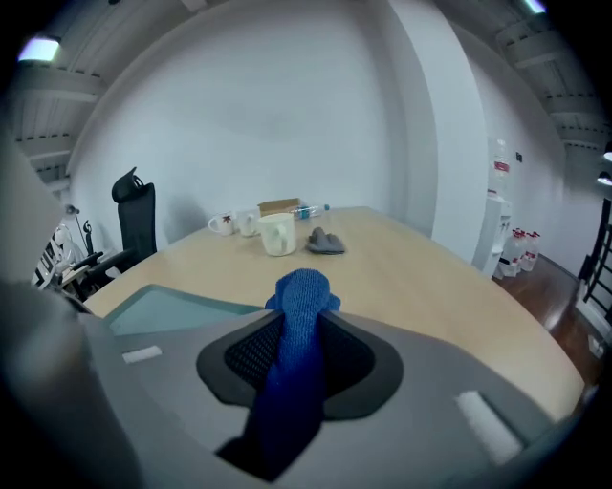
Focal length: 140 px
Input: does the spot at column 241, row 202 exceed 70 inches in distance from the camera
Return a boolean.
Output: false
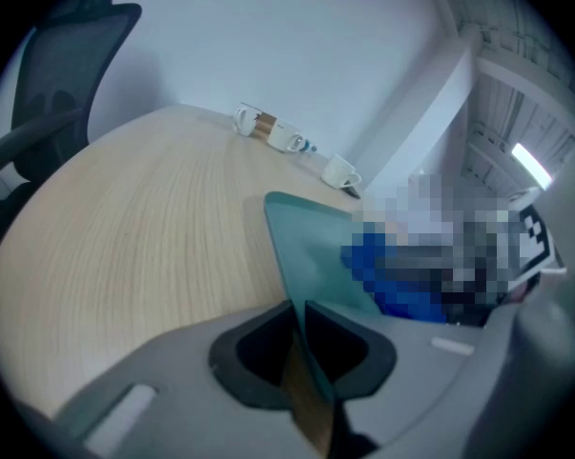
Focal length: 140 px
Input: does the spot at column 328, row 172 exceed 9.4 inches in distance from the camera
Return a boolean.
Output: true
